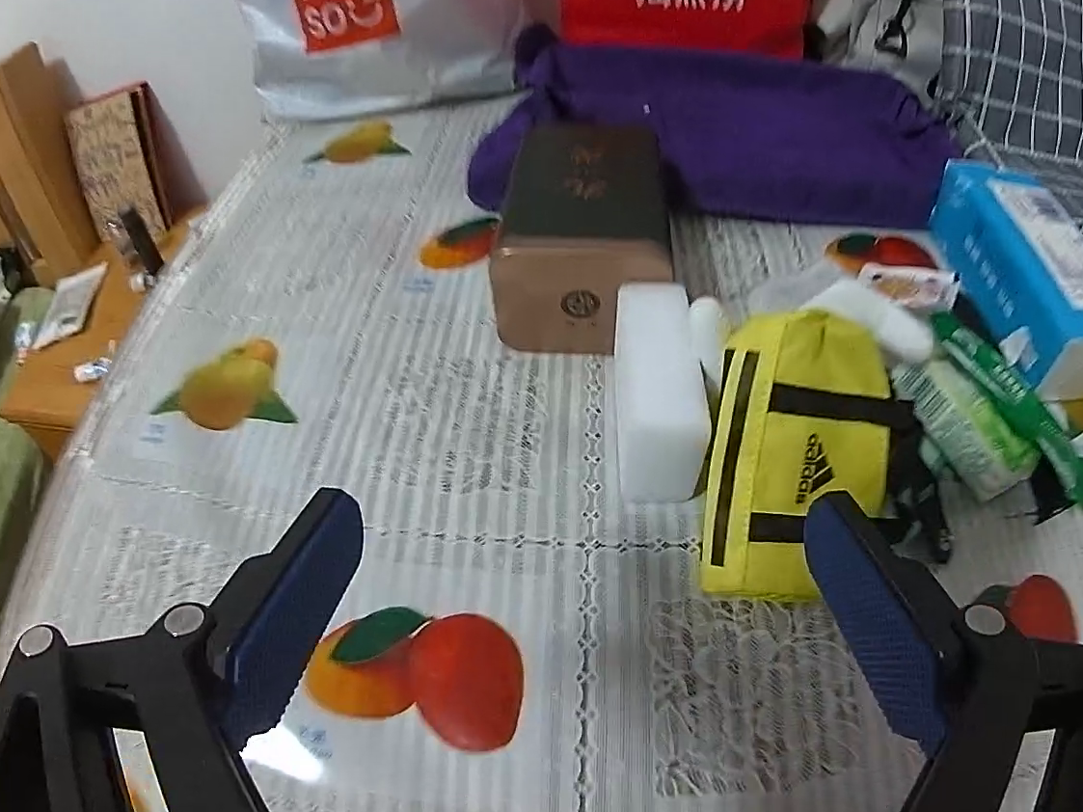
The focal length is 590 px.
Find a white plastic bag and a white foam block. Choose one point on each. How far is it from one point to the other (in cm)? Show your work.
White plastic bag: pixel (376, 0), depth ≈ 37.2 cm
White foam block: pixel (660, 388), depth ≈ 21.1 cm
Gap across the image ≈ 32.3 cm
Depth gap = 37.2 - 21.1 = 16.1 cm
Straight-line distance = √(gap across the image² + depth gap²) = √(32.3² + 16.1²) = 36.1 cm
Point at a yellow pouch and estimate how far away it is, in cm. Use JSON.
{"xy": [810, 419], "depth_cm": 20.5}
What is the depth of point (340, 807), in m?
0.145
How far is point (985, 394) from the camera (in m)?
0.229
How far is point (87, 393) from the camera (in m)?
0.472
